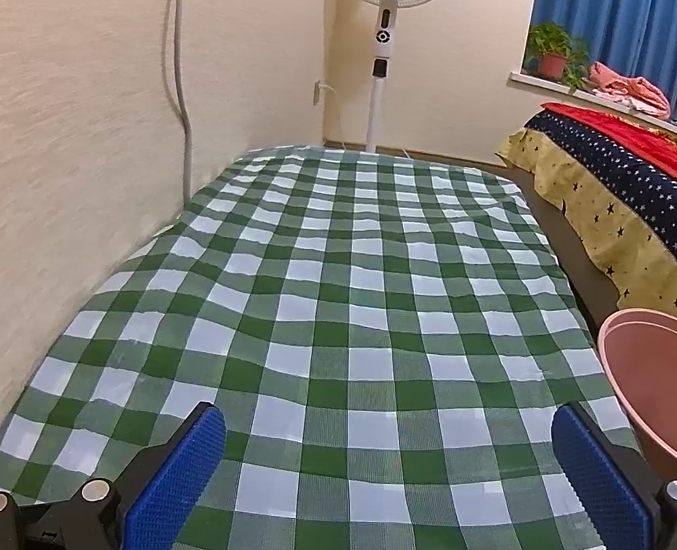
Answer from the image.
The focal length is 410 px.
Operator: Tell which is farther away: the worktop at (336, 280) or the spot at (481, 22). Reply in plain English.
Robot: Between the worktop at (336, 280) and the spot at (481, 22), the object deeper in the scene is the spot at (481, 22).
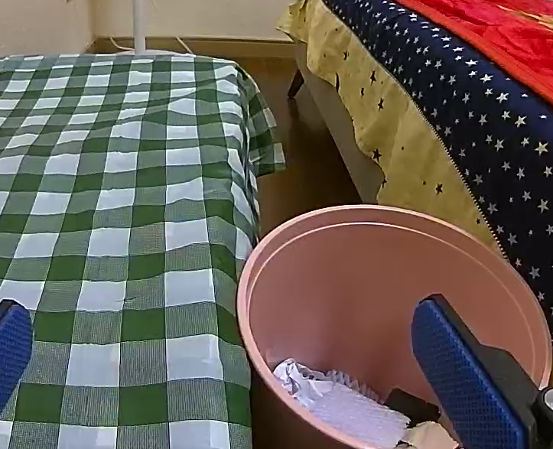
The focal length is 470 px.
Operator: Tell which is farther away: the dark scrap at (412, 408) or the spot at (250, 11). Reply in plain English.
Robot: Between the dark scrap at (412, 408) and the spot at (250, 11), the object deeper in the scene is the spot at (250, 11).
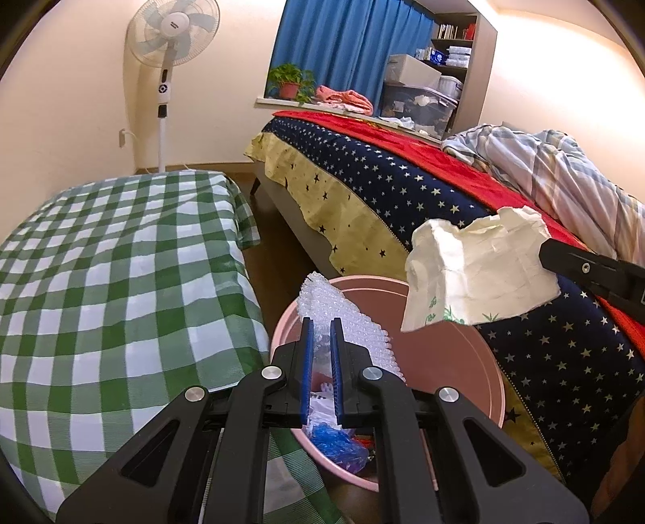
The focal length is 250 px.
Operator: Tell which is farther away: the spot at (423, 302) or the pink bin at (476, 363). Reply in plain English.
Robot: Between the spot at (423, 302) and the pink bin at (476, 363), the object deeper in the scene is the pink bin at (476, 363).
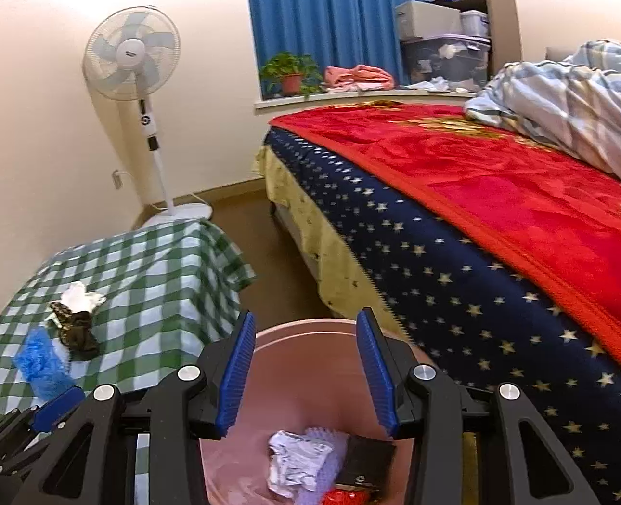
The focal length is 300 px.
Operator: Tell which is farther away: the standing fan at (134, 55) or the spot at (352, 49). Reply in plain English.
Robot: Between the standing fan at (134, 55) and the spot at (352, 49), the object deeper in the scene is the spot at (352, 49).
